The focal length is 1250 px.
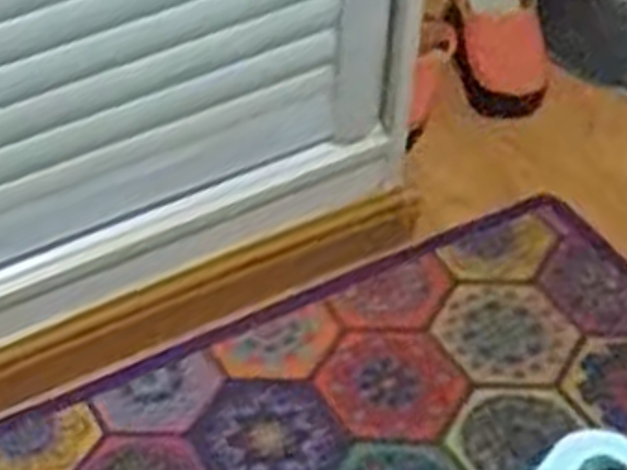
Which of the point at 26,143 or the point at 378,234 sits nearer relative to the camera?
the point at 26,143

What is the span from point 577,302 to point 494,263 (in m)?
0.086

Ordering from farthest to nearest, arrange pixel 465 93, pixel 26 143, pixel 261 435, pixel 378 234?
pixel 465 93 > pixel 378 234 > pixel 261 435 > pixel 26 143

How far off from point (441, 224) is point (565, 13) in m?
0.405

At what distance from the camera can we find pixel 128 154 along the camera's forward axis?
3.527ft

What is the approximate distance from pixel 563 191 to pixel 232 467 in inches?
18.66

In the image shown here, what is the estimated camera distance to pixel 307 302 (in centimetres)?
123.7

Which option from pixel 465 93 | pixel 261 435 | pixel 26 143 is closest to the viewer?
pixel 26 143

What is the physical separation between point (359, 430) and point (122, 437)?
0.708 ft

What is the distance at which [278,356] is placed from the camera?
1.196m

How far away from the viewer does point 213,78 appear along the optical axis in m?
1.075

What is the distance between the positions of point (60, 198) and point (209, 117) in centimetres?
15.0

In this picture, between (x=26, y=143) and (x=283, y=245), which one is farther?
(x=283, y=245)

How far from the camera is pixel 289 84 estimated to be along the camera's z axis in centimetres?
112.1

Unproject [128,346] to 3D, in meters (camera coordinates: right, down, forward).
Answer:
(-0.175, 0.107, 1.180)

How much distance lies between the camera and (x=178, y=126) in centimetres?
108.7

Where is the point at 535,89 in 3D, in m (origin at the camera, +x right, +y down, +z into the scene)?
(0.240, -0.159, 1.420)

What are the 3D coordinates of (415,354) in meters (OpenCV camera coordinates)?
(0.094, 0.112, 1.211)

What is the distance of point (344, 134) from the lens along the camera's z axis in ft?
3.879

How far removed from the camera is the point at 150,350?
1195 mm

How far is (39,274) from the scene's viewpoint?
1.097 meters

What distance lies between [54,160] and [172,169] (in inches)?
4.64

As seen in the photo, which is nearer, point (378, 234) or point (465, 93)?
point (378, 234)
